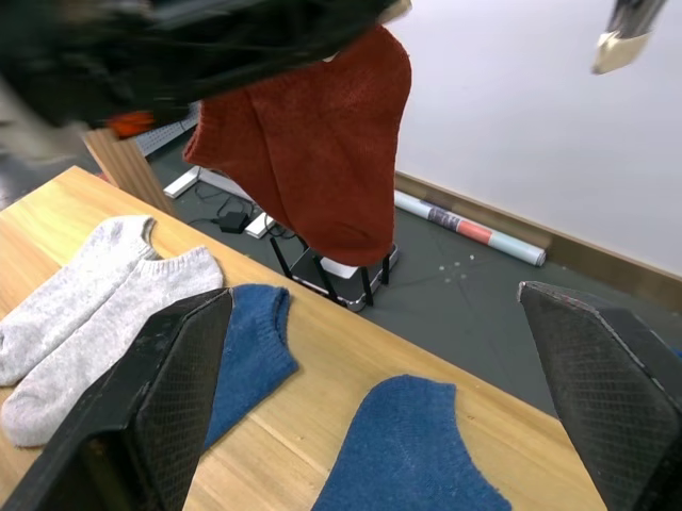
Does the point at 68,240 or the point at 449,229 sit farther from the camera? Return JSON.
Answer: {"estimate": "point at 449,229"}
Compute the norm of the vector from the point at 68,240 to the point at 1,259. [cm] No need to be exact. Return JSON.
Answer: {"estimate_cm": 7}
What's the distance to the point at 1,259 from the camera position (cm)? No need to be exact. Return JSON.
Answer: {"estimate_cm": 43}
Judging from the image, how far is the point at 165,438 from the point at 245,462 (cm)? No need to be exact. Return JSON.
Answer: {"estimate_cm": 23}
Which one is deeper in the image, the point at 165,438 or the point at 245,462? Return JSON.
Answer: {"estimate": "point at 245,462"}
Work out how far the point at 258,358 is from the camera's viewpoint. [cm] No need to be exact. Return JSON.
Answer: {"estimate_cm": 31}
